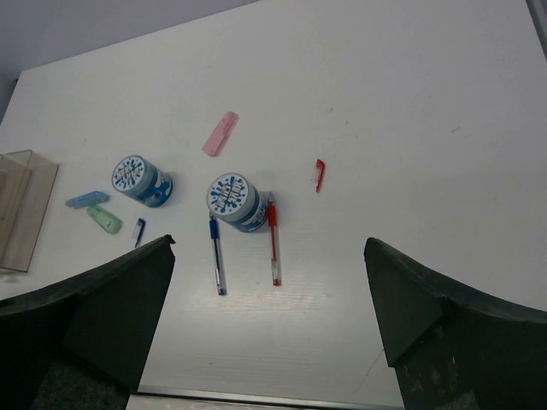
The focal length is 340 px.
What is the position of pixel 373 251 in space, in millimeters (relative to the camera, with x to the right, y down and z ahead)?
(38, 20, 139)

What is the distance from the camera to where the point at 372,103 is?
499 mm

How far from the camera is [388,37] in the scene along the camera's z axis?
535 mm

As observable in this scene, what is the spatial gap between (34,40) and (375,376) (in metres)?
0.988

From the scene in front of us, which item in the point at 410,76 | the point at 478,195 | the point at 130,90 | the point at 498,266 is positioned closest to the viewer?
the point at 498,266

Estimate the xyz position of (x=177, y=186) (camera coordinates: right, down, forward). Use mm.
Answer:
(-174, -27, 561)

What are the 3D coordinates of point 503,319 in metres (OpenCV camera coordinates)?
(0.042, 0.022, 0.062)

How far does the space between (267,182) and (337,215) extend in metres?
0.121

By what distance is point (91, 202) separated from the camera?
601 millimetres

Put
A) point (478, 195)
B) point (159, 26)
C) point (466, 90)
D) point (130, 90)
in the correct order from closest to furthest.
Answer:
point (478, 195), point (466, 90), point (130, 90), point (159, 26)

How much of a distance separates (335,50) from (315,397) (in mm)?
513

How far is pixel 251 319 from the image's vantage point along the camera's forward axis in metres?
0.441

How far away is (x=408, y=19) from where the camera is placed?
1.753 feet

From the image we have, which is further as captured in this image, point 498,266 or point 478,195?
point 478,195

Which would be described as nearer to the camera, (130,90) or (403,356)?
(403,356)

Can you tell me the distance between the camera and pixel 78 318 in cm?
8.1

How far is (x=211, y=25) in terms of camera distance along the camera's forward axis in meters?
0.690

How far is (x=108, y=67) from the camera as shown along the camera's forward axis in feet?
2.470

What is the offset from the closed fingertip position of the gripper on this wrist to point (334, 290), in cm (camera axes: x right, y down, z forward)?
(7.3, 9.2, 27.1)

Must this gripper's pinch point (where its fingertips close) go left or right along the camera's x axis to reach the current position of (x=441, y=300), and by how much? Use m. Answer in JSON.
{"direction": "right", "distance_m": 0.045}

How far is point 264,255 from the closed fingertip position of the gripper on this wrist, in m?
0.324

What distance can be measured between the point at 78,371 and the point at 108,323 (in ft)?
0.051

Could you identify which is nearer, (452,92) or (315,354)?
(315,354)

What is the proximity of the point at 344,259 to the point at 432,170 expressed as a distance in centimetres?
16.2

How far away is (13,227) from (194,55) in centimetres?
49.5

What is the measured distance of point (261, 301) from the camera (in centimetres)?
44.5

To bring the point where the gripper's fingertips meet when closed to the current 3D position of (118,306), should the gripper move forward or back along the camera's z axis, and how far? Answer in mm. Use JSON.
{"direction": "back", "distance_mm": 49}
